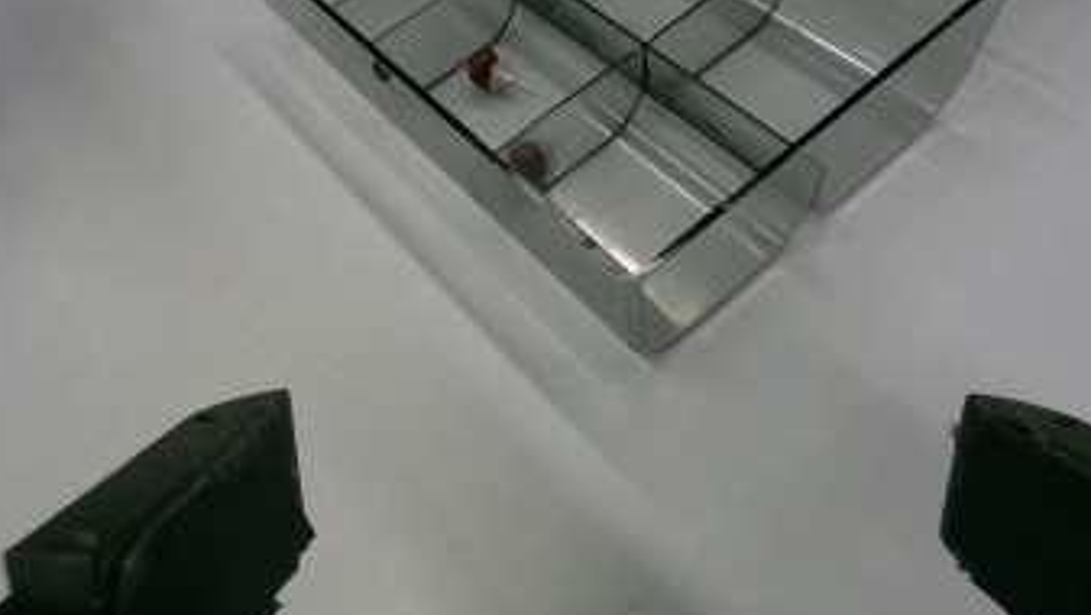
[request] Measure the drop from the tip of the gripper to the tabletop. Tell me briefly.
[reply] The tool tip's height over the tabletop is 5.7 centimeters.
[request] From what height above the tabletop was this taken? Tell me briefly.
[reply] The lens's height over the tabletop is 16.3 centimeters.
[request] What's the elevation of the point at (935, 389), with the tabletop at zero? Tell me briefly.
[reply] Measured up from the tabletop, the point at (935, 389) is at 0.0 centimeters.
